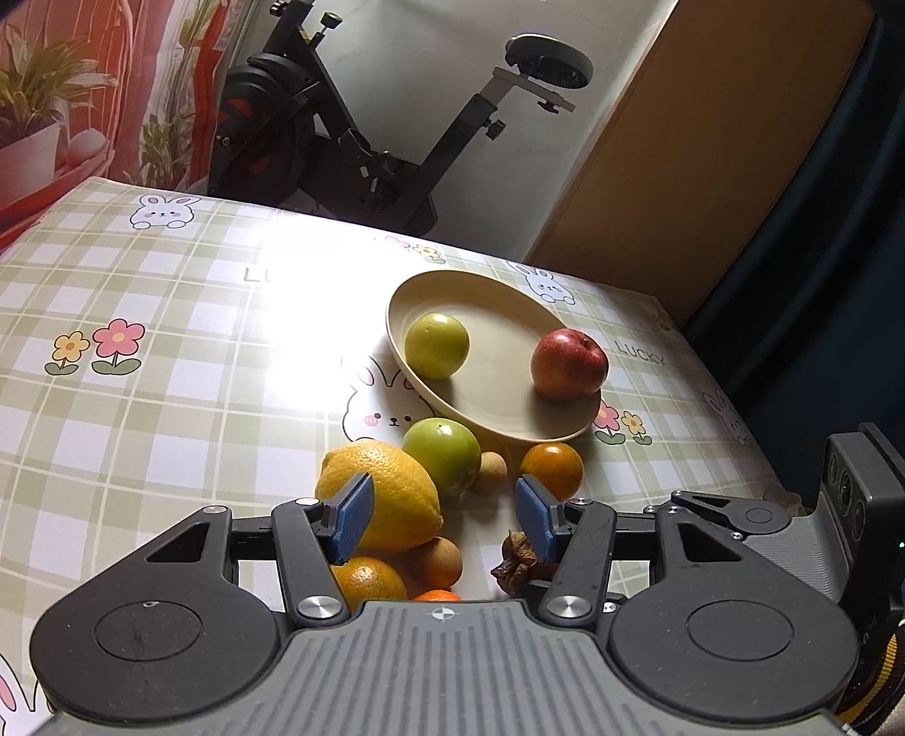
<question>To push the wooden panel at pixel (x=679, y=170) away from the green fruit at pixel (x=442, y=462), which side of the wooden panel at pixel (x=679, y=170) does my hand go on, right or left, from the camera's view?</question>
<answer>Left.</answer>
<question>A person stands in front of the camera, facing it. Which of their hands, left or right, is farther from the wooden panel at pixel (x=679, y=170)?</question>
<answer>Right.</answer>
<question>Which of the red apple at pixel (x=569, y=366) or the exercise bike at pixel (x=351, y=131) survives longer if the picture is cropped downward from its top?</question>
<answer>The red apple.</answer>
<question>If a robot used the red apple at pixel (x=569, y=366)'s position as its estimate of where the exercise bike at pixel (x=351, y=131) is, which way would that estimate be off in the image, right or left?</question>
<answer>Right.</answer>
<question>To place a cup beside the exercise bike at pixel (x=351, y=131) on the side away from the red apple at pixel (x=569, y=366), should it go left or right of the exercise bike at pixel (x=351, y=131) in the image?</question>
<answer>Left.</answer>
